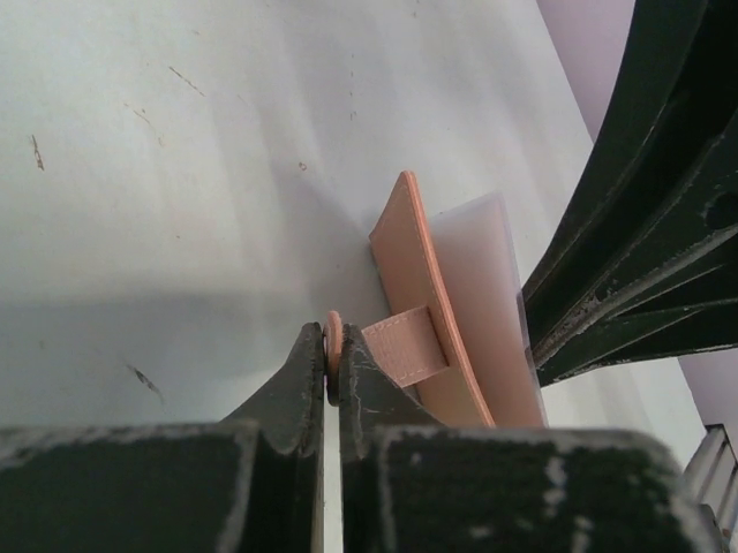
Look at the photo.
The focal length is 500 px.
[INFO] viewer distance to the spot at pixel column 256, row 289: 0.176 m
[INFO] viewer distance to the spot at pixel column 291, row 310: 0.184 m
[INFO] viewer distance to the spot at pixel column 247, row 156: 0.193 m
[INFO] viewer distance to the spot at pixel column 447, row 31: 0.398 m
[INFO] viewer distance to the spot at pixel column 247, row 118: 0.200 m
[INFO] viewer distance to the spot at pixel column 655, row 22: 0.131 m
